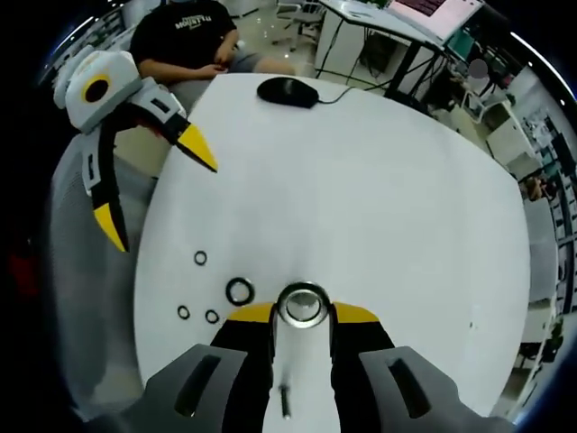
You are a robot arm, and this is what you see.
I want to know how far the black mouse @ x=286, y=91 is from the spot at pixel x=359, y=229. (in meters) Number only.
0.258
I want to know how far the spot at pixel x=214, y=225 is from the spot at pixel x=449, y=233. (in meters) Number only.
0.377
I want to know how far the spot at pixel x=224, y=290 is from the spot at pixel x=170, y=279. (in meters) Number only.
0.077
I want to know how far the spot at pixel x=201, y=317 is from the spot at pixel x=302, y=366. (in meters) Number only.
0.139
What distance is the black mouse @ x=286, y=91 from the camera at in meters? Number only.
0.278
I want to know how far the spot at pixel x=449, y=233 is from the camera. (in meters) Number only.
0.258
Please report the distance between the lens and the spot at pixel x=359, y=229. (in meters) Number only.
0.243
